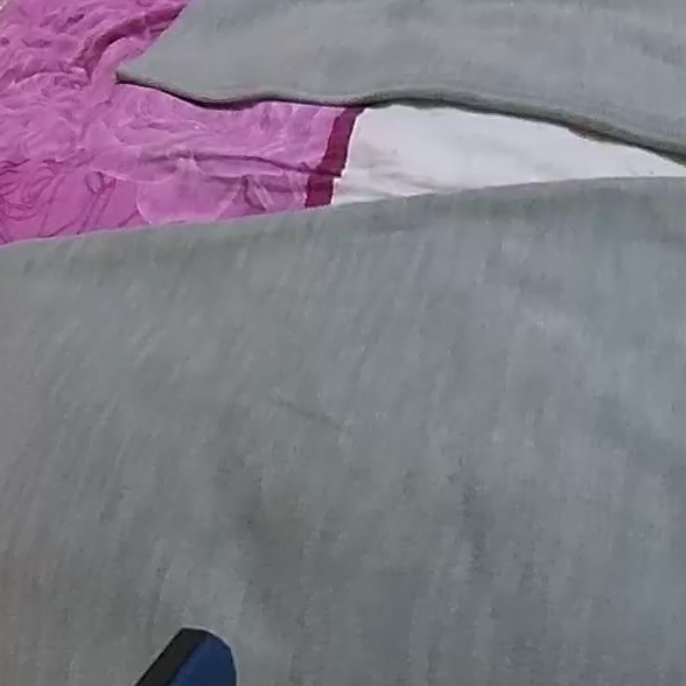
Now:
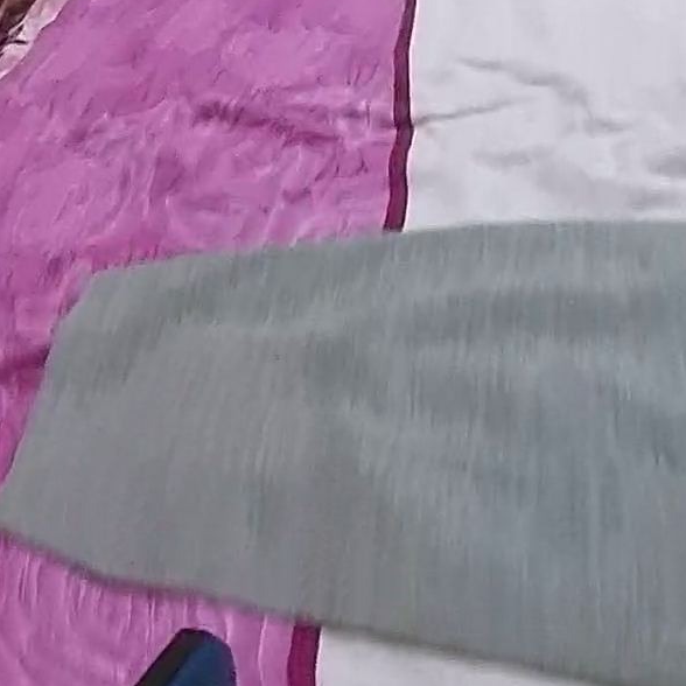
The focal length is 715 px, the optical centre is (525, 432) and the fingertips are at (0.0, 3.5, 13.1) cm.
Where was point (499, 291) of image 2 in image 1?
out of view
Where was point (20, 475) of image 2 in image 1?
[144, 59]
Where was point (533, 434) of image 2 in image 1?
[552, 30]
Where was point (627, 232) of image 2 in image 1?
out of view
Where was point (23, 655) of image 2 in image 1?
[119, 130]
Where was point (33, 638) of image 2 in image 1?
[130, 122]
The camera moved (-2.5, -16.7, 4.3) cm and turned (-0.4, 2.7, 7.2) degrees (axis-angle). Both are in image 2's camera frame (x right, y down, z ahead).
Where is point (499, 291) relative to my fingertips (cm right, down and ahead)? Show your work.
Same point in image 1: out of view, so can't triangulate
Depth: about 26.0 cm
Right of the camera = (x - centre x) * depth / focal length = (499 - 525) * 26.0 / 715 = -0.9 cm
Down from the camera = (y - centre y) * depth / focal length = (291 - 432) * 26.0 / 715 = -5.1 cm
Offset = (right, down, depth) - fingertips = (-0.9, -5.1, 26.0) - (0.0, 3.5, 13.1) = (-0.9, -8.6, 12.9) cm
Would closing now pinch that exact spot? no
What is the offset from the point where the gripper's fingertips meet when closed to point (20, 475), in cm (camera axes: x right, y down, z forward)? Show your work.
Same point in image 1: (144, 59)
Lens distortion: too large to triangulate
Depth: about 21.2 cm
Right of the camera: about -18.3 cm
Down from the camera: about 1.6 cm
Offset = (right, down, depth) - fingertips = (-18.3, 1.6, 21.2) - (0.0, 3.5, 13.1) = (-18.3, -1.9, 8.1) cm
Would closing now pinch that exact spot? no
